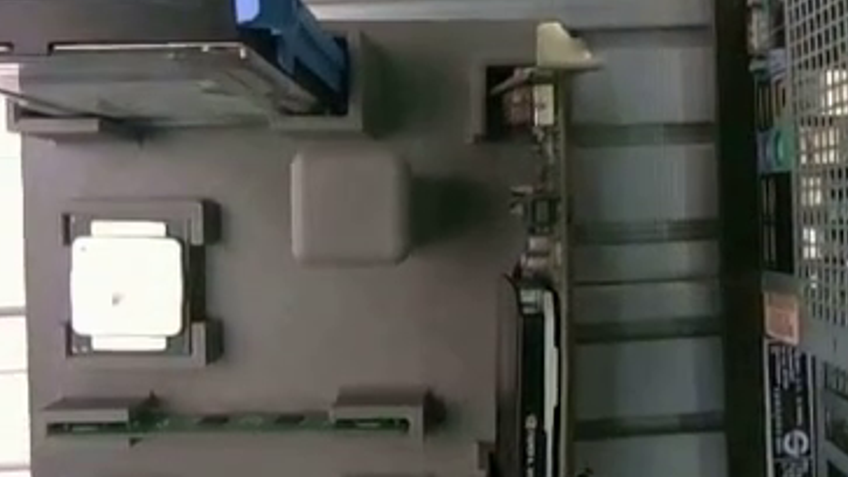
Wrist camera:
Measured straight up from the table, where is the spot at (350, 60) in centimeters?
4.4

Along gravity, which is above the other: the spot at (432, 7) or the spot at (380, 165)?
spot at (380, 165)

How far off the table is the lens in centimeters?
37.5

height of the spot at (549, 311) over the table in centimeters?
7.9

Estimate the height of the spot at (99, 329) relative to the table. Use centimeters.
2.2

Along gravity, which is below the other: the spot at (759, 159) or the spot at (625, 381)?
spot at (625, 381)

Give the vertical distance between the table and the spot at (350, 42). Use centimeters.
4.4

